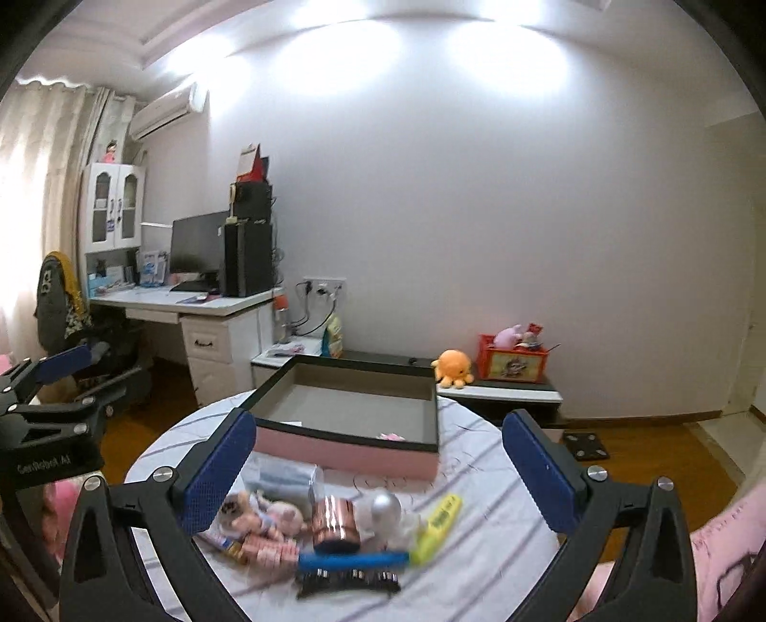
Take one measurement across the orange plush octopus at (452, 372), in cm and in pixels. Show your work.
True size ≈ 17.6 cm
Opposite edges: (449, 349), (455, 388)
Apparent size = √((455 − 449)² + (388 − 349)²) = 39 px
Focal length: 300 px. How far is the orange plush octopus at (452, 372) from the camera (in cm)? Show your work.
Distance from the camera = focal length × true size ÷ apparent size = 300 × 17.6 ÷ 39 = 135.4 cm
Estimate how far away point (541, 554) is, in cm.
20.1
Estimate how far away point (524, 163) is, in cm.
121.0
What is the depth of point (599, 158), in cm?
108.9
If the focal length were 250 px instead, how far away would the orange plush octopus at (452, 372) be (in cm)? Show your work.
Distance from the camera = focal length × true size ÷ apparent size = 250 × 17.6 ÷ 39 = 112.8 cm
